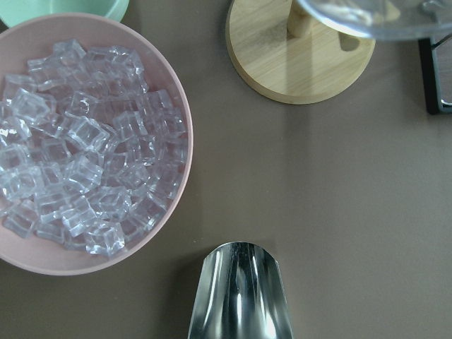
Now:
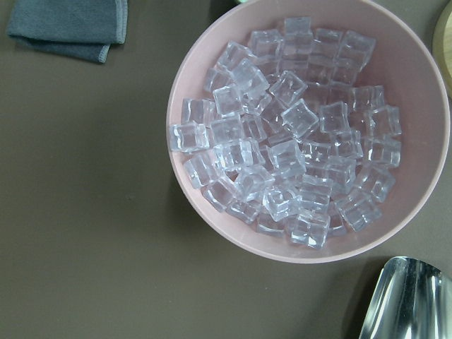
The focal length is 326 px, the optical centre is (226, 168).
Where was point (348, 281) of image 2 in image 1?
[189, 274]
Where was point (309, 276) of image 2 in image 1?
[153, 277]
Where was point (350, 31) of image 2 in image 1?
[116, 46]
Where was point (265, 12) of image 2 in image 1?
[27, 42]
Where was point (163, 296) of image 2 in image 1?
[21, 326]
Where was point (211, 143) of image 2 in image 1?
out of view
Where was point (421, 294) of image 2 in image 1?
[246, 273]
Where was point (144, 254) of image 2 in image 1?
out of view
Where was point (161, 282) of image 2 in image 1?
[16, 314]
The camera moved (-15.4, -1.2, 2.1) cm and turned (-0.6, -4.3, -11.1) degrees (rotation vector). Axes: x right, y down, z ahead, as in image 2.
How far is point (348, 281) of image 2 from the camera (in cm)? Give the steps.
Match in image 1: (189, 274)
Lens distortion: small
With the camera's turn undone = (189, 274) rotated by (0.6, 4.3, 11.1) degrees = (194, 263)
Disparity in x = 194 − 348 = -154 px
Pixels from centre = 194 − 226 = -32 px
Depth = (focal length × move right − pixels from centre × move ahead) ÷ disparity = (326 × (-15.4) − (-32) × 2.1) ÷ (-154) = (-5020.4 − (-67.2)) ÷ (-154) = -4953.2 ÷ (-154) = 32.2 cm
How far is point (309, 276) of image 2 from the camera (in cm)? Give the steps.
Match in image 1: (153, 277)
Lens distortion: small
With the camera's turn undone = (153, 277) rotated by (0.6, 4.3, 11.1) degrees = (160, 258)
Disparity in x = 160 − 309 = -149 px
Pixels from centre = 160 − 226 = -66 px
Depth = (focal length × move right − pixels from centre × move ahead) ÷ disparity = (326 × (-15.4) − (-66) × 2.1) ÷ (-149) = (-5020.4 − (-138.6)) ÷ (-149) = -4881.8 ÷ (-149) = 32.8 cm
